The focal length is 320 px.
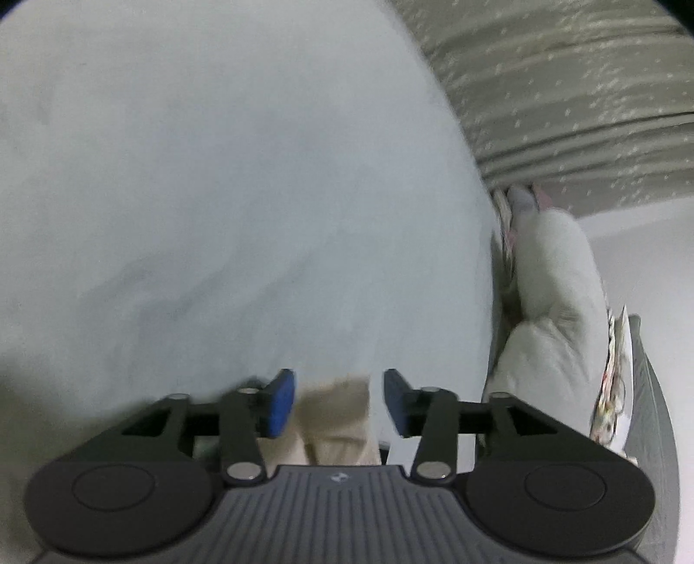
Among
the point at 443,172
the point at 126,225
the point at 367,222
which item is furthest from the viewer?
the point at 443,172

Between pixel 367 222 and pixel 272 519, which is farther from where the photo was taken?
pixel 367 222

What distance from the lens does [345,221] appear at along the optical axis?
27.3 cm

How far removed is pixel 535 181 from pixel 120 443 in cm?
229.3

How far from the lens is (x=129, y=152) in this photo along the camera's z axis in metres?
0.13

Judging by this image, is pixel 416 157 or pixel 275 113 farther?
pixel 416 157

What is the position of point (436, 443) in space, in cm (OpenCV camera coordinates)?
(2.4, 3.5, 7.1)

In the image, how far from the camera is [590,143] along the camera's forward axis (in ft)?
4.46

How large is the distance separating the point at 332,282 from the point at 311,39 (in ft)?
1.00

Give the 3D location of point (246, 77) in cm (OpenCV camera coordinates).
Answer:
(-7.4, -17.6, 20.4)

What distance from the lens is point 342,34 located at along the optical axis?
0.37 meters

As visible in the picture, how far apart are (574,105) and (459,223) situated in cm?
168.1

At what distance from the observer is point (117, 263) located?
12.1 cm

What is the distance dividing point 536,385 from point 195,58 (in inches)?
24.99

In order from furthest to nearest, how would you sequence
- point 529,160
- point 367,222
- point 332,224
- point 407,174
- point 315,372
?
point 529,160 > point 407,174 > point 367,222 > point 332,224 > point 315,372

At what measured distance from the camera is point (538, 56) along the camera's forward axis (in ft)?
3.88

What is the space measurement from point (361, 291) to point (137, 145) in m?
0.20

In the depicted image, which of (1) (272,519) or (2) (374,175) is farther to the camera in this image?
(2) (374,175)

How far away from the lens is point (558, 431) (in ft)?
0.22

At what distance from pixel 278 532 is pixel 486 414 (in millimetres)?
73

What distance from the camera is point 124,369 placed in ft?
0.38

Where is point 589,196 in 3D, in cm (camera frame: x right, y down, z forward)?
(170.4, -70.1, 162.7)

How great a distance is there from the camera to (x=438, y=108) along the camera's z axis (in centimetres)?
73.2
